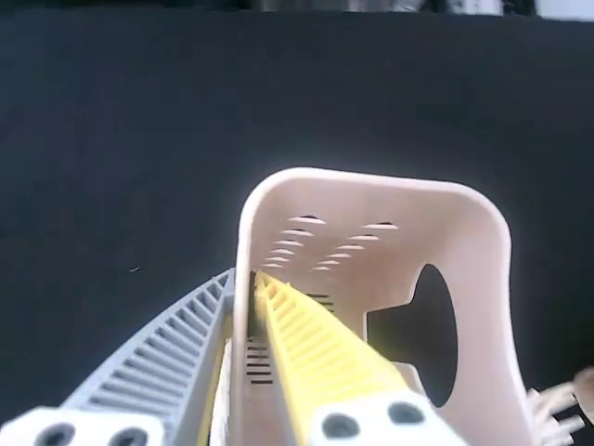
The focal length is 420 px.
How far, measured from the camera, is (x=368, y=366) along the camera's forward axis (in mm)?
86

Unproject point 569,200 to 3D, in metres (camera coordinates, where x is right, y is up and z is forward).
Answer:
(0.190, 0.012, 0.284)

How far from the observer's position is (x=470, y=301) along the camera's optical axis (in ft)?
0.474

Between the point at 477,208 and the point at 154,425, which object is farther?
the point at 477,208

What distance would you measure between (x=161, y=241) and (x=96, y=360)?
0.079 m

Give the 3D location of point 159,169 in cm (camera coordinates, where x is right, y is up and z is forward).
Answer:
(-8.4, 3.2, 27.9)

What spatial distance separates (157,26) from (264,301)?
26.1 centimetres

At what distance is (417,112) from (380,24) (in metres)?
0.072

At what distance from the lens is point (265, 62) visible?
29.7 centimetres

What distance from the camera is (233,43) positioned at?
300 mm

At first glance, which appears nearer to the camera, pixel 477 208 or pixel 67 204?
pixel 477 208

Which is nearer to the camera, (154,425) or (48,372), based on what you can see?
(154,425)

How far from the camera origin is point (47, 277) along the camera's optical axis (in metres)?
0.261

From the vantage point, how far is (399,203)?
13.9cm

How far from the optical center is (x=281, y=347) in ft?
0.304

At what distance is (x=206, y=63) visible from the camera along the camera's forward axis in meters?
0.296

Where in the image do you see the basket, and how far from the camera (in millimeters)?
[483,252], 139 millimeters

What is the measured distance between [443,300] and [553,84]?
177 mm
